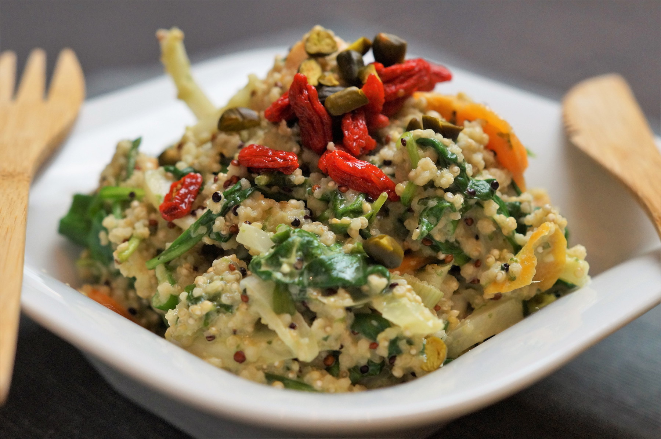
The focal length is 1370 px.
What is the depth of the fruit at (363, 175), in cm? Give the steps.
Endpoints: (318, 160), (399, 197)
Actual size ≈ 2.3 cm
Size in the image = √((399 - 318)² + (197 - 160)²) = 89 px
Distance = focal length · actual size / size in the image = 1370 · 2.3 / 89 = 35.4 cm
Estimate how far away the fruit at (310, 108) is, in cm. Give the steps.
Endpoints: (297, 73), (322, 152)
Actual size ≈ 2.2 cm
Size in the image = √((322 - 297)² + (152 - 73)²) = 83 px
Distance = focal length · actual size / size in the image = 1370 · 2.2 / 83 = 36.3 cm
